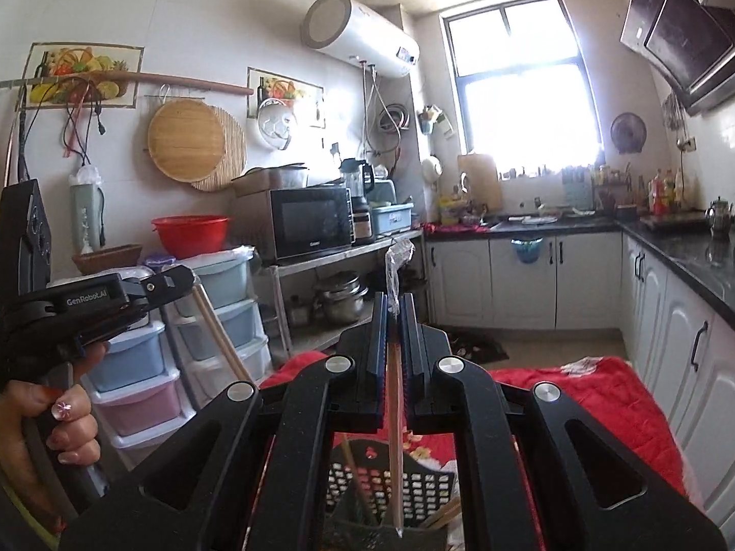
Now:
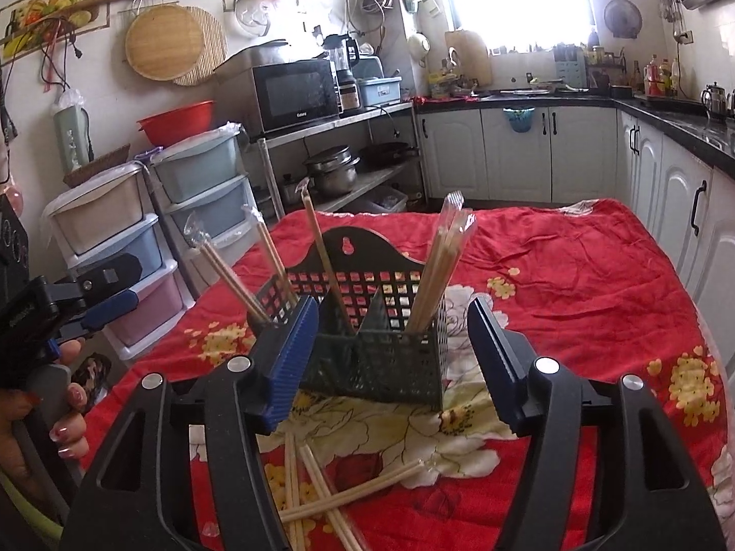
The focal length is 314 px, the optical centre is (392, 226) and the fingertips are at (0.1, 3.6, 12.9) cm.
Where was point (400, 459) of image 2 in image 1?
out of view
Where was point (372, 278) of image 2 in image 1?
[390, 475]
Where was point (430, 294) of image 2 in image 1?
[446, 508]
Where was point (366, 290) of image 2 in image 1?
[384, 483]
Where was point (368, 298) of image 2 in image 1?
[386, 491]
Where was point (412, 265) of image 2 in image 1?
[428, 471]
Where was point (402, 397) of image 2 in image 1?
out of view
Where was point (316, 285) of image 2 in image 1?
[338, 474]
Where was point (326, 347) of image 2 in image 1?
[345, 530]
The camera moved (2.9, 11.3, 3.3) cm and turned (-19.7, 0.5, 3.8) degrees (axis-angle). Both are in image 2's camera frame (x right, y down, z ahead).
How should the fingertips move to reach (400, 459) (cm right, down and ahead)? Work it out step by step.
Match in image 1: out of view, so can't triangulate
Depth by eye ≈ 21.0 cm
Right of the camera ≈ 0.7 cm
Down from the camera ≈ 19.6 cm
Offset = (right, down, depth) - fingertips = (0.7, 19.6, 21.0) - (0.1, 3.6, 12.9) = (0.6, 16.0, 8.1) cm
If I closed now, would that point be between the fingertips? no
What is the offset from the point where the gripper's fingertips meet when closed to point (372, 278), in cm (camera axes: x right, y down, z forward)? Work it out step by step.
Match in image 1: (390, 475)
Lens distortion: too large to triangulate
Depth by eye ≈ 30.1 cm
Right of the camera = (x - centre x) * depth / focal length = (372 - 392) * 30.1 / 314 = -1.9 cm
Down from the camera = (y - centre y) * depth / focal length = (278 - 226) * 30.1 / 314 = 5.0 cm
Offset = (right, down, depth) - fingertips = (-1.9, 5.0, 30.1) - (0.1, 3.6, 12.9) = (-2.0, 1.4, 17.2) cm
If I closed now, would that point be between the fingertips? no
